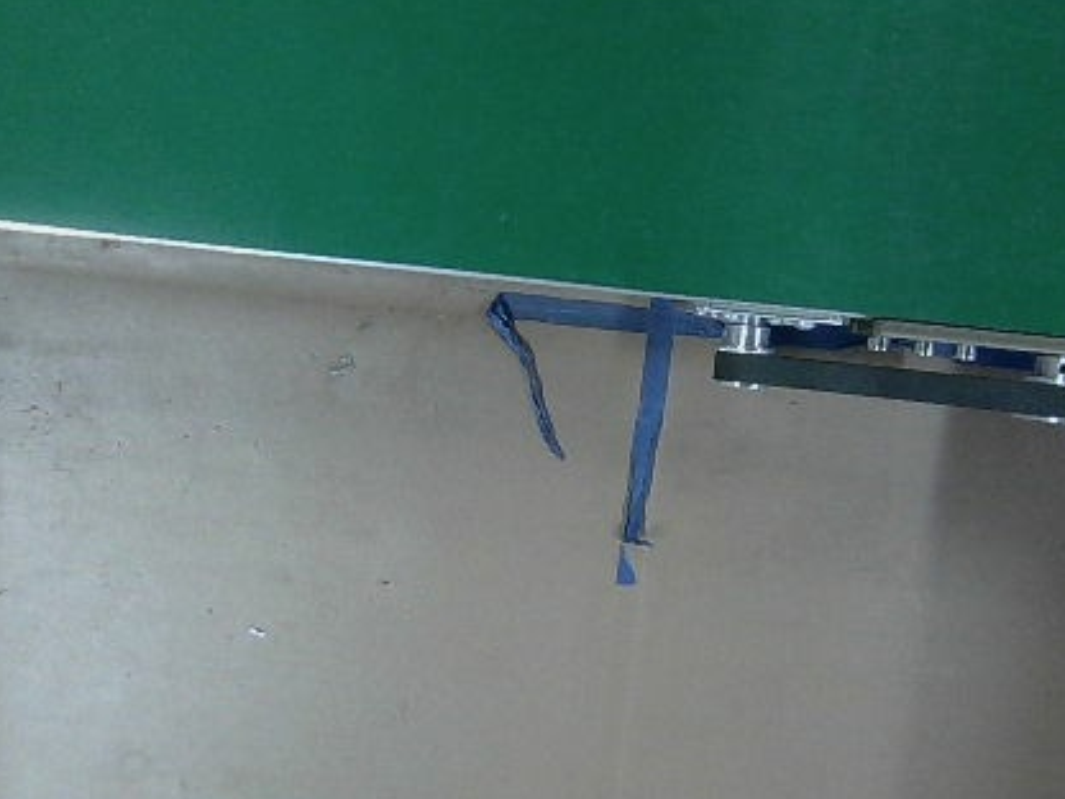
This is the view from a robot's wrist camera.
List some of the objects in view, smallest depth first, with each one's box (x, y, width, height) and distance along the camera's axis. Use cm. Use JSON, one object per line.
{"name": "blue tape", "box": [486, 295, 80, 166], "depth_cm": 44.6}
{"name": "blue tape", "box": [497, 292, 225, 46], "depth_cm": 44.6}
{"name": "blue tape", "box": [617, 300, 64, 286], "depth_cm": 44.7}

